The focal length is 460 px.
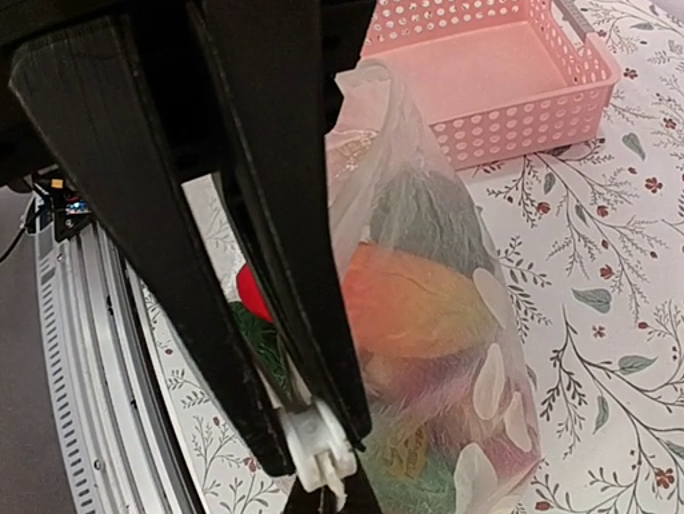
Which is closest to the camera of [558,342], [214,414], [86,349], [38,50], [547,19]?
[38,50]

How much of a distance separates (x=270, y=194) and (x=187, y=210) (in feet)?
0.040

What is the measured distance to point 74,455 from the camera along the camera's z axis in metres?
0.383

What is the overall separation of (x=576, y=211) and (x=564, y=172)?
1.59 inches

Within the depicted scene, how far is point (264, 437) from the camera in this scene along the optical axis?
0.067 m

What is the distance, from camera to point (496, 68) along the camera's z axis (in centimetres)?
43.9

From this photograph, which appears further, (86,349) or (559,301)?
(86,349)

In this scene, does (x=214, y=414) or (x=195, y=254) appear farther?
(x=214, y=414)

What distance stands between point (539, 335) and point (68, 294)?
1.650 ft

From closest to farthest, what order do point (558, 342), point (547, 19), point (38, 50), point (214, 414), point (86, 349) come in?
point (38, 50) → point (558, 342) → point (214, 414) → point (547, 19) → point (86, 349)

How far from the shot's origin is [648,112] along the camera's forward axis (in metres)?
0.365

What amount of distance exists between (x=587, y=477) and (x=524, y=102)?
0.280 m

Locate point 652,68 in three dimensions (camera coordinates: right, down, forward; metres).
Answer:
(0.339, -0.196, 0.382)

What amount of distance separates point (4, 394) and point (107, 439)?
7.99 inches

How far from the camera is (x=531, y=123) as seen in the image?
0.339m

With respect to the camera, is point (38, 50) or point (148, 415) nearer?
point (38, 50)

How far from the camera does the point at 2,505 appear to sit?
1.239 feet

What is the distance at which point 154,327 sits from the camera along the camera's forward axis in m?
0.425

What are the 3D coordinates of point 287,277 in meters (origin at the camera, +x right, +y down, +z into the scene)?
(-0.008, 0.003, 0.066)

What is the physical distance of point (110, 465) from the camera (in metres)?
0.369

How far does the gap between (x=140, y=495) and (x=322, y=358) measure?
1.275 feet

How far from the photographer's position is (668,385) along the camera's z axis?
27.1cm

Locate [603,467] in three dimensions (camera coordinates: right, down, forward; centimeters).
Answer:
(18.6, 15.1, 26.4)
